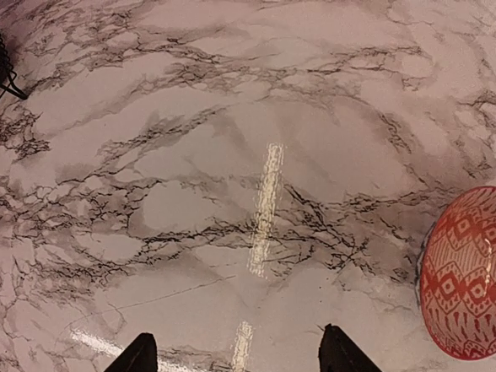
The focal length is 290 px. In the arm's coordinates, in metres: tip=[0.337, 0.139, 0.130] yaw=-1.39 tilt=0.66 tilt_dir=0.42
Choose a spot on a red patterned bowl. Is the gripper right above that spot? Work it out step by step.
Red patterned bowl: at (465, 266)
Spot straight below the gripper: (264, 297)
Error right in the picture ≈ 0.107 m
Error up in the picture ≈ 0.020 m
Picture right, in the arm's axes = (cos(yaw), sin(yaw)) = (cos(-1.39), sin(-1.39)) = (0.180, -0.984)
Picture up, in the arm's axes = (-sin(yaw), cos(yaw)) = (0.984, 0.180)
Move = error right × picture right + error up × picture up = 0.107 × (0.180, -0.984) + 0.020 × (0.984, 0.180) = (0.039, -0.102) m
Goal = tip + move = (0.337, 0.139) + (0.039, -0.102) = (0.376, 0.037) m
Distance to move = √(0.039² + (-0.102)²) = 0.109 m
Lined up (within 0.02 m)? 0.109 ≥ 0.02, so no
